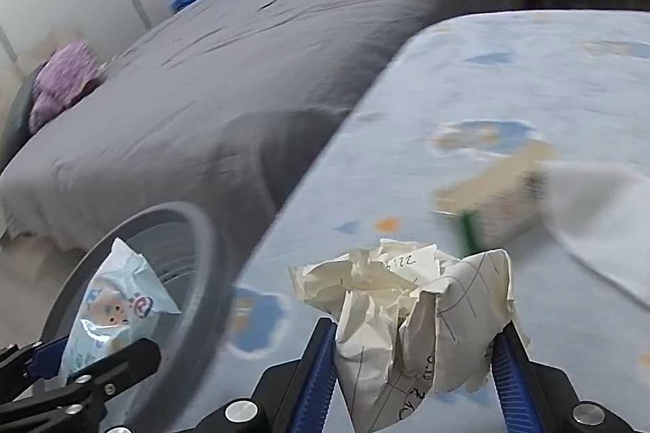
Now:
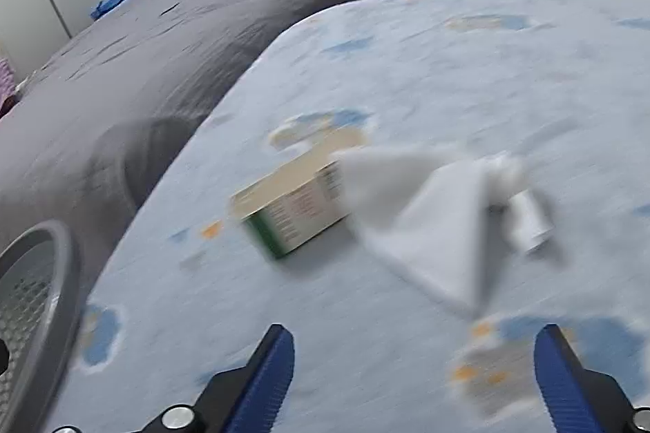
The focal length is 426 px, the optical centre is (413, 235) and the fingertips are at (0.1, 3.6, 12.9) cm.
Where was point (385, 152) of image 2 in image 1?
[583, 167]
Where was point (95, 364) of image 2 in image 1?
[253, 350]
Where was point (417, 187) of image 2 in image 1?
[606, 200]
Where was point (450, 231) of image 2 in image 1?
[639, 240]
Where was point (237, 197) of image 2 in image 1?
[437, 193]
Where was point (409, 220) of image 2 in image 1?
[605, 229]
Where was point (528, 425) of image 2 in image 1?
out of view
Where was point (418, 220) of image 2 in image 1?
[612, 229]
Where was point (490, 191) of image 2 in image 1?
out of view
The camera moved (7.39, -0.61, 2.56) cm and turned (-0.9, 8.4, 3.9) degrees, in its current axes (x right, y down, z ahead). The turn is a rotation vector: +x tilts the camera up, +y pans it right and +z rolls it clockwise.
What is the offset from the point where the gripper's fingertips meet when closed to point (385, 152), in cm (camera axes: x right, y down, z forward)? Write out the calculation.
In image 1: (583, 167)
Lens distortion: too large to triangulate
Depth: about 20.7 cm
Right of the camera = (x - centre x) * depth / focal length = (385 - 413) * 20.7 / 426 = -1.4 cm
Down from the camera = (y - centre y) * depth / focal length = (152 - 235) * 20.7 / 426 = -4.0 cm
From the fingertips = (right, down, depth) - fingertips = (-1.4, -4.0, 20.7) - (0.1, 3.6, 12.9) = (-1.5, -7.6, 7.8) cm
Is that point where the fingertips would close? no
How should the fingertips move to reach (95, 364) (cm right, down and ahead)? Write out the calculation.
In image 1: (253, 350)
Lens distortion: too large to triangulate
Depth: about 21.0 cm
Right of the camera: about -20.7 cm
Down from the camera: about 8.4 cm
From the fingertips = (right, down, depth) - fingertips = (-20.7, 8.4, 21.0) - (0.1, 3.6, 12.9) = (-20.8, 4.8, 8.1) cm
Is that point where the fingertips would close? no
